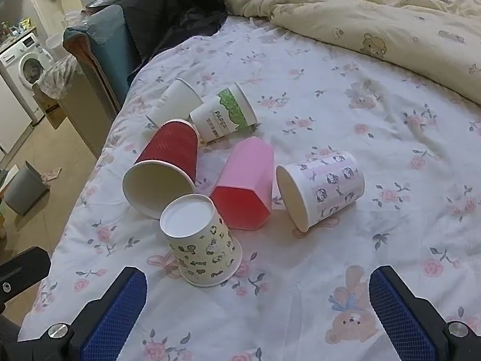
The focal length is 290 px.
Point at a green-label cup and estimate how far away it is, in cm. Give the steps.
Location: (224, 115)
Edges: (197, 129), (248, 102)
Apparent span = √((248 - 197)² + (129 - 102)²) = 58 px
Physical span ≈ 8.2 cm
Depth = focal length × physical span / apparent span = 290 × 8.2 / 58 = 41.0 cm
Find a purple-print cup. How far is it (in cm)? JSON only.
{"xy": [322, 187], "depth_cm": 26.3}
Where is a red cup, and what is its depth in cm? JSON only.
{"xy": [165, 168], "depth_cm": 30.3}
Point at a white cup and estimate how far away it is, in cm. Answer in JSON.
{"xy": [175, 99], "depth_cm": 44.0}
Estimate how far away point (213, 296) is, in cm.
27.2
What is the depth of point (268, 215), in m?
0.30
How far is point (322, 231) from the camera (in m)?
0.29
